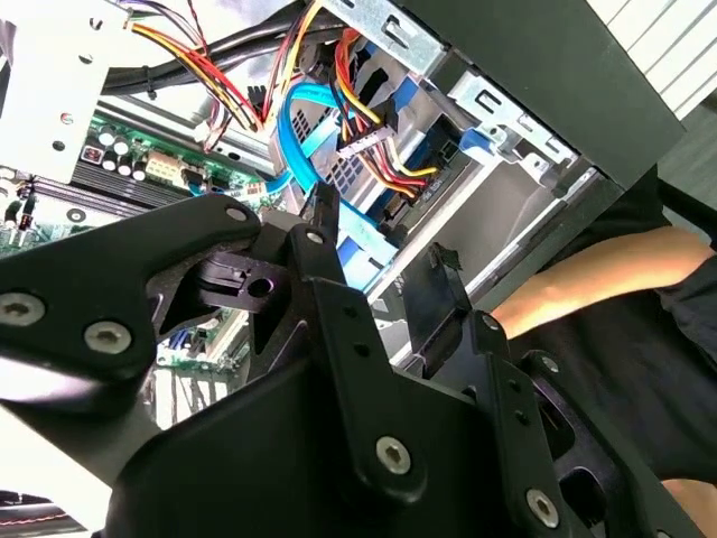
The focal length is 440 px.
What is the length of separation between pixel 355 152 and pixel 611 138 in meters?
0.12

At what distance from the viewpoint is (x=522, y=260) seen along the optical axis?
0.24 m

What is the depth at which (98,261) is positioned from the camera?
73mm

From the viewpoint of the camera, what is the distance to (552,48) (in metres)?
0.15

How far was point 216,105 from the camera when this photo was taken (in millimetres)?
274

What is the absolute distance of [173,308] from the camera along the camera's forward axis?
97 mm

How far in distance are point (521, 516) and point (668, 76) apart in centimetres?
48.6

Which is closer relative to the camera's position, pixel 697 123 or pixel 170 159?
pixel 170 159

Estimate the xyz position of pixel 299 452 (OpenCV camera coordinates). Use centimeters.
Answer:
(-0.8, 2.7, 6.5)

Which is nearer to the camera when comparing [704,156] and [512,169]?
[512,169]

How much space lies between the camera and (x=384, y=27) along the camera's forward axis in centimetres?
13.6

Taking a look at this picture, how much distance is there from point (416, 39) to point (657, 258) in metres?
0.58

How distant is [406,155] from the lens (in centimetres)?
19.9

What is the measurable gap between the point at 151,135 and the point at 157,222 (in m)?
0.24

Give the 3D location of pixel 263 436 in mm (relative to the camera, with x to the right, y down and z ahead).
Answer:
(-14, 25, 65)

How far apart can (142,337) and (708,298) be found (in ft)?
2.26

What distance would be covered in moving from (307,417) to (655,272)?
64.8 centimetres

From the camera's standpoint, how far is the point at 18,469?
0.06 m

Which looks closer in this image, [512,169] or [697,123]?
[512,169]

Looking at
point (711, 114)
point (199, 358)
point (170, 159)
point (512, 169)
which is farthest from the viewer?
point (711, 114)

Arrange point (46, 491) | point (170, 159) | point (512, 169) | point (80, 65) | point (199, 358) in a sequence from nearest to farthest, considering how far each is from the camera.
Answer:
point (46, 491), point (80, 65), point (512, 169), point (170, 159), point (199, 358)

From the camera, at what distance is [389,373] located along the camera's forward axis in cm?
7.8

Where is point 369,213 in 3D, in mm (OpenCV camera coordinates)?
(6, -26, 217)
